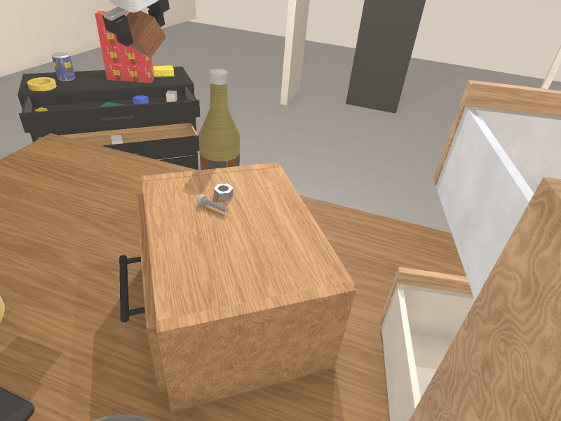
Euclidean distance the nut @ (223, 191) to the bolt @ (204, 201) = 0.033 m
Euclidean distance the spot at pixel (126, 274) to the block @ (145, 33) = 0.380 m
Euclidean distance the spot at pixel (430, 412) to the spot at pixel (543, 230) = 0.194 m
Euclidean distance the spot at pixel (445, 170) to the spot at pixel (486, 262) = 0.150 m
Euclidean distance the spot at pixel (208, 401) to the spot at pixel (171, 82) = 1.691 m
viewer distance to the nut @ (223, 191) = 0.602 m
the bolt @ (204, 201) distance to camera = 0.586 m
